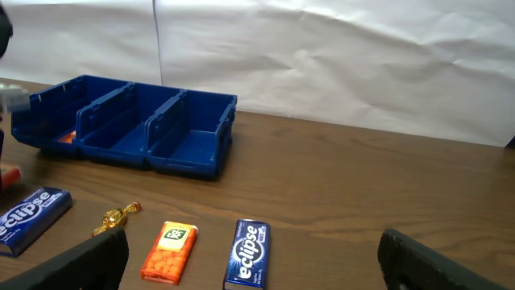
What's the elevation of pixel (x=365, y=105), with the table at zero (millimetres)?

55 millimetres.

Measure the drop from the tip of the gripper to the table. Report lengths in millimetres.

171 millimetres.

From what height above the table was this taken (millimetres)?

248 millimetres.

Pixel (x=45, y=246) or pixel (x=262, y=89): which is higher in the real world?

Pixel (x=262, y=89).

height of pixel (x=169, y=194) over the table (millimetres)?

0 millimetres.

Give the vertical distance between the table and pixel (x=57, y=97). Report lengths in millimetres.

66 millimetres.

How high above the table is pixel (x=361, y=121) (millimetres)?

16 millimetres.

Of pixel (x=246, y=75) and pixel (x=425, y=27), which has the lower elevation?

Pixel (x=246, y=75).

